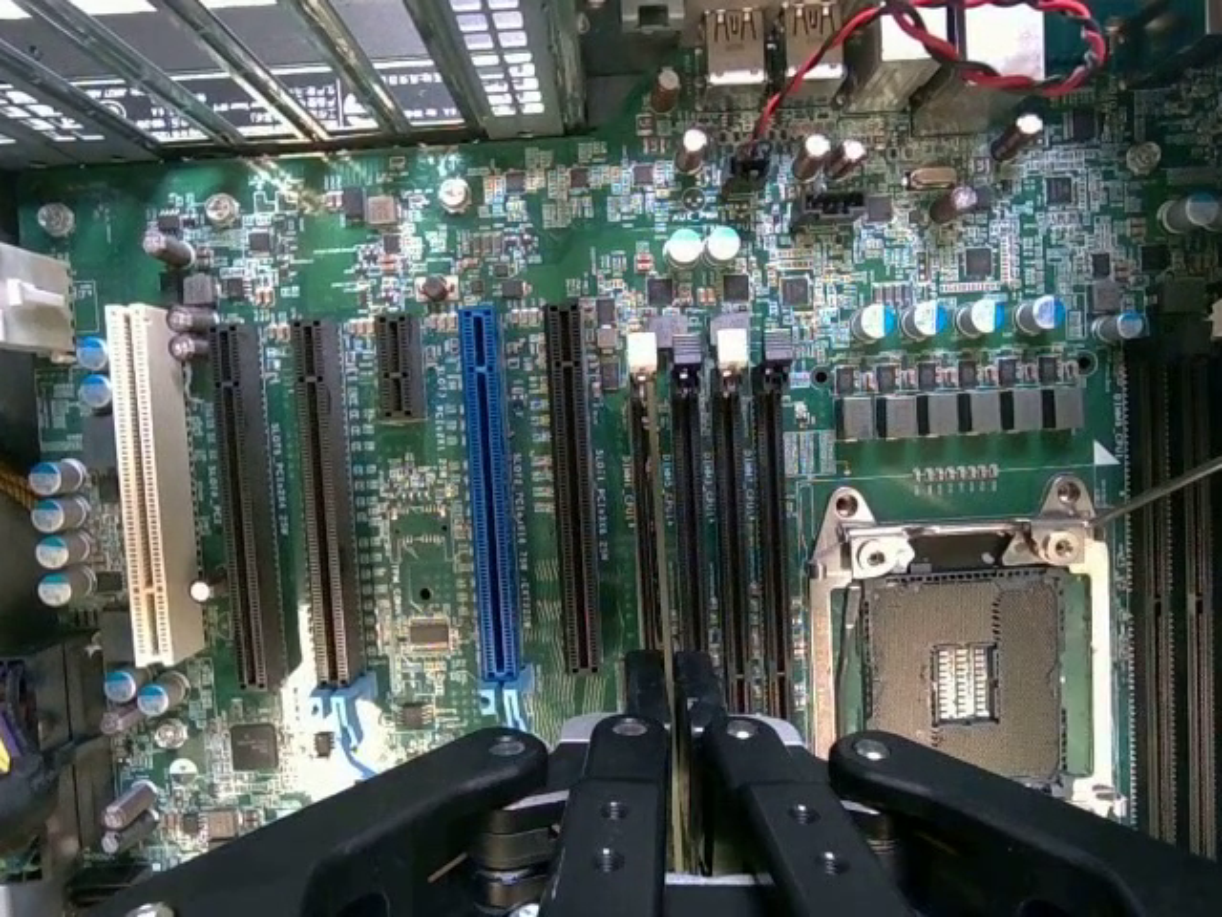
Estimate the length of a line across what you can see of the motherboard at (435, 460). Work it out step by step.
Actual size ≈ 26.8 cm
Endpoints: (56, 479), (1126, 426)
Size in pixels = sqrt((1126 - 56)^2 + (479 - 426)^2) = 1071 px
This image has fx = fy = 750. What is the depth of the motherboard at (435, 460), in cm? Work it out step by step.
Depth = focal length * actual size / size in pixels = 750 * 26.8 / 1071 = 18.8 cm
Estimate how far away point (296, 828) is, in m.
0.084
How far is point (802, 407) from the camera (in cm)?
18.9
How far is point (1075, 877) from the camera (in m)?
0.078
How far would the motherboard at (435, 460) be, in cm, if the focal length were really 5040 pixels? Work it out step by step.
Depth = focal length * actual size / size in pixels = 5040 * 26.8 / 1071 = 126.1 cm
